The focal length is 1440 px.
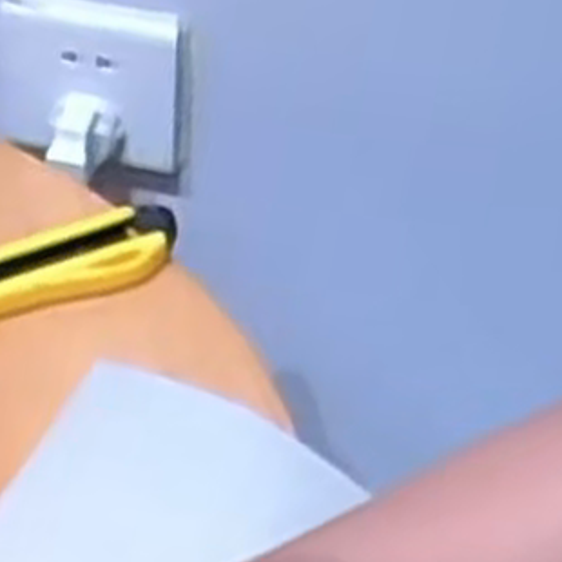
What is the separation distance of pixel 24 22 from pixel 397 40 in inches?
6.72

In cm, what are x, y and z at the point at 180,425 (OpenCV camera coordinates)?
(-3.8, 5.4, 54.4)

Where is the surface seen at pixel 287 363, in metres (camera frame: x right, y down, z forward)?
(0.003, 0.043, 0.771)

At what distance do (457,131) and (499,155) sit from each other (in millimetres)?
22

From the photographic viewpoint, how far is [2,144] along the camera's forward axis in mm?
667

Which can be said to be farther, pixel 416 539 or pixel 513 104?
pixel 513 104

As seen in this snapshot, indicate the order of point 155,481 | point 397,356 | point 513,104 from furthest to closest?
point 397,356, point 513,104, point 155,481

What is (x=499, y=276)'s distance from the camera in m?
0.719

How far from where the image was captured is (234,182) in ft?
2.361

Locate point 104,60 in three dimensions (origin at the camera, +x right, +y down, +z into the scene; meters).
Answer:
(-0.081, -0.101, 0.653)

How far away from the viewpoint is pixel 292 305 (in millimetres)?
753

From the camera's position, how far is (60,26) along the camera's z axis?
646 mm

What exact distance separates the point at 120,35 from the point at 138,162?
0.231 ft

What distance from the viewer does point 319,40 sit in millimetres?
669

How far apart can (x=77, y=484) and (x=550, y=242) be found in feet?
0.927

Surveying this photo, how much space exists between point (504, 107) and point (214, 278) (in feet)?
0.586

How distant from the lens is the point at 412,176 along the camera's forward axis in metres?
0.703

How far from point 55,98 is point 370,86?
0.149m

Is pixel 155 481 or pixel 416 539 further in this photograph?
pixel 155 481

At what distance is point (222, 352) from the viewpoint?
1.988 feet

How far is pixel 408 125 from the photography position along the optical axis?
27.09 inches

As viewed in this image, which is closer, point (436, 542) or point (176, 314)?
point (436, 542)

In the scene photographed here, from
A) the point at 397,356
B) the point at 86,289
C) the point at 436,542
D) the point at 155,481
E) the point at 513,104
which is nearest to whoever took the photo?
the point at 436,542
